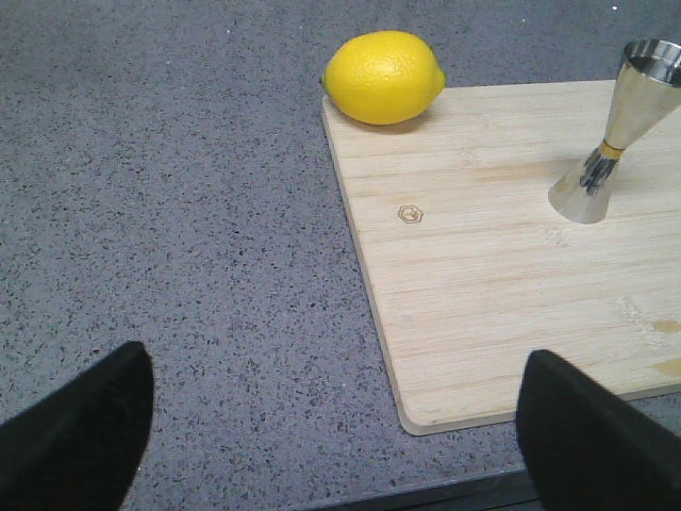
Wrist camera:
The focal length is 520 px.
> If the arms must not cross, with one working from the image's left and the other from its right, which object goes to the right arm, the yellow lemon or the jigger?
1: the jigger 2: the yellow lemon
1
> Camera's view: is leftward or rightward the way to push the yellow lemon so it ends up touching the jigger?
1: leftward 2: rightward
2
